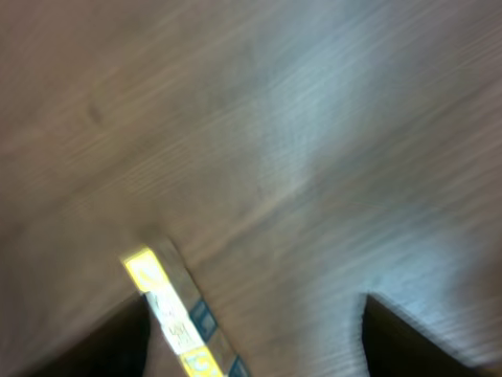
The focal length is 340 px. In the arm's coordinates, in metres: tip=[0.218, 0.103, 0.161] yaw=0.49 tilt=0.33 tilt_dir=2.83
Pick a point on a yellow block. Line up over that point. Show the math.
Yellow block: pixel (142, 265)
Where the gripper would land: (307, 191)
Gap right in the image ≈ -0.127 m
Gap up in the image ≈ -0.062 m
Image right, in the arm's axes = (cos(yaw), sin(yaw)) = (cos(0.49), sin(0.49)) = (0.882, 0.471)
Image up, in the arm's axes = (-sin(yaw), cos(yaw)) = (-0.471, 0.882)
Move = gap right × image right + gap up × image up = -0.127 × (0.882, 0.471) + (-0.062) × (-0.471, 0.882) = (-0.083, -0.115) m
Target = tip + move = (0.218, 0.103) + (-0.083, -0.115) = (0.135, -0.012) m
Length of the move = √((-0.083)² + (-0.115)²) = 0.142 m
Already lined up (within 0.02 m)? 0.142 ≥ 0.02, so no
